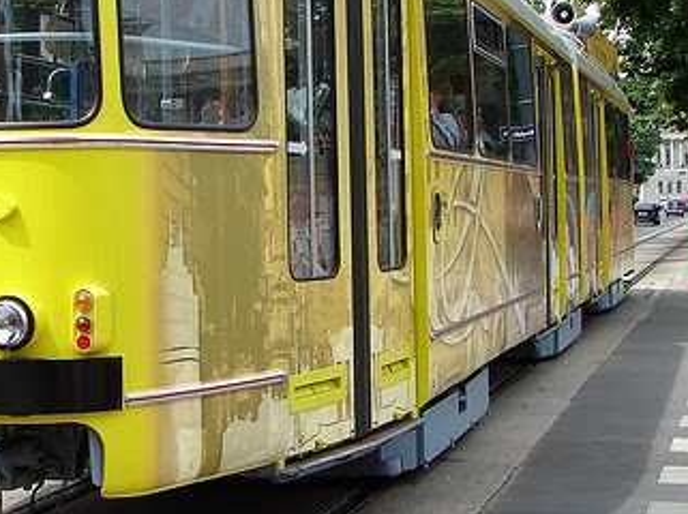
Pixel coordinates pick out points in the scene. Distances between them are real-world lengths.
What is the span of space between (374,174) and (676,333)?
1001 centimetres

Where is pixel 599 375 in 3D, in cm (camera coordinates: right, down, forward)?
(215, 100, 1208)

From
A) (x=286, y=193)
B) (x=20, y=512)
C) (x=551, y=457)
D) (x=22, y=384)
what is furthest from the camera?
(x=551, y=457)

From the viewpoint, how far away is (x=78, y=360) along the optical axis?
4.86 meters

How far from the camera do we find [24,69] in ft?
16.5

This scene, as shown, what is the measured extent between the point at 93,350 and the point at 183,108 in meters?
1.01

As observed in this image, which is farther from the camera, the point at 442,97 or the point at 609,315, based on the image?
the point at 609,315

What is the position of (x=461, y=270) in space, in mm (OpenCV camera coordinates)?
(658, 75, 7890)

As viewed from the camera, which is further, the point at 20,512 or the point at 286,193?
the point at 20,512

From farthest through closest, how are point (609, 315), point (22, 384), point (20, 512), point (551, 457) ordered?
1. point (609, 315)
2. point (551, 457)
3. point (20, 512)
4. point (22, 384)

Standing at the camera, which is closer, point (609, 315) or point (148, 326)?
point (148, 326)

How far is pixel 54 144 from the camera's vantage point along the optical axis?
4.93m

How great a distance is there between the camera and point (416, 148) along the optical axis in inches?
275

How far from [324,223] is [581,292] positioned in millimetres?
8554

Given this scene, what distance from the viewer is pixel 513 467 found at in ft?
26.4

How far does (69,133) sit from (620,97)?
46.7 feet

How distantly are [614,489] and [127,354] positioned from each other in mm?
3463

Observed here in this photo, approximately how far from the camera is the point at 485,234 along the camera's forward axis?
866 cm

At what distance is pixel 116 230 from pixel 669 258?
98.9 feet

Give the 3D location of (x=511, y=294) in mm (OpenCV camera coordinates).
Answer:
(1131, 250, 9600)

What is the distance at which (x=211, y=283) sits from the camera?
5.27m

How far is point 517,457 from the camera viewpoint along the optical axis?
839 cm

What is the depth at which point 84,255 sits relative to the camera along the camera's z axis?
491 cm
